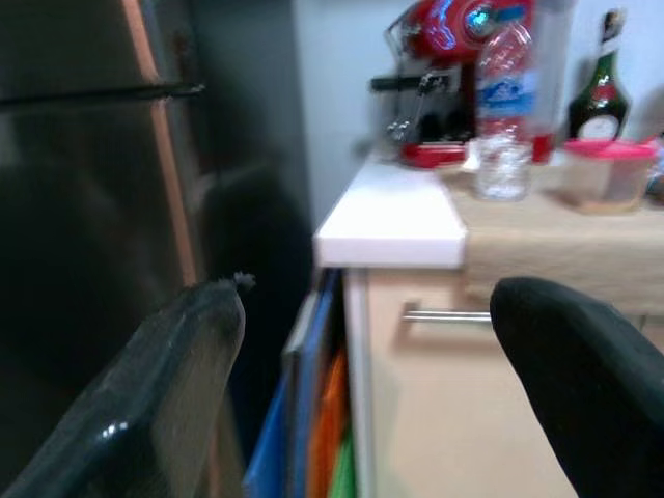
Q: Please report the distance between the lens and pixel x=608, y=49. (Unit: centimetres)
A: About 75.0 cm.
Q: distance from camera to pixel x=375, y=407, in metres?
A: About 0.522 m.
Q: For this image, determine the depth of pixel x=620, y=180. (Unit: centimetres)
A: About 42.7 cm.
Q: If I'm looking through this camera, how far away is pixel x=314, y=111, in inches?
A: About 36.6 in.
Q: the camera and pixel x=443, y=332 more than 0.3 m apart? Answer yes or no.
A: Yes.
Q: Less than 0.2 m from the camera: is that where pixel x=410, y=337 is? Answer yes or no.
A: No.
